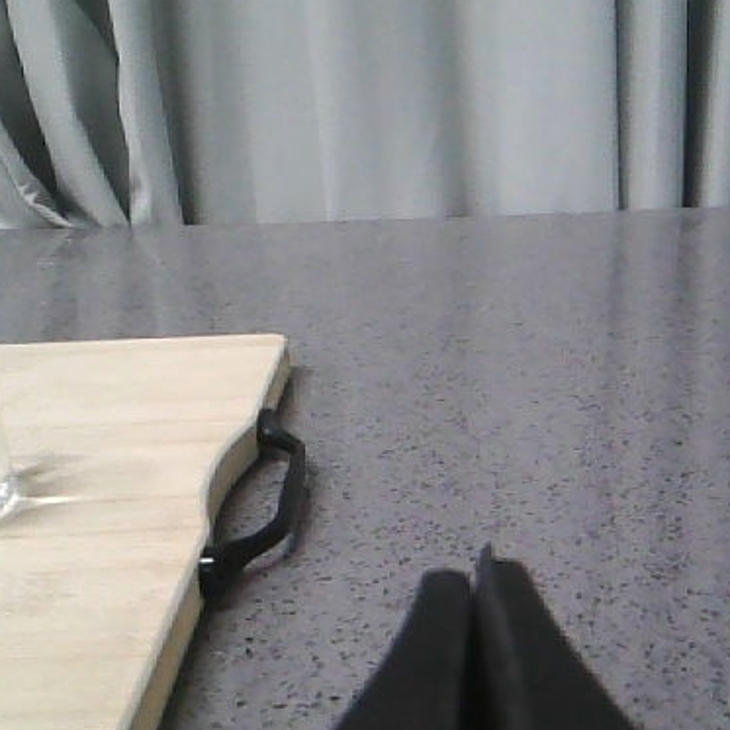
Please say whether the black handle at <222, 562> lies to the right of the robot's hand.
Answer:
no
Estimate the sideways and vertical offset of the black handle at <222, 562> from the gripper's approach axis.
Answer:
Move 7.5 centimeters left and 8.1 centimeters down.
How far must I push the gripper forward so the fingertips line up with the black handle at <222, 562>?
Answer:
About 14.9 centimeters along the axis.
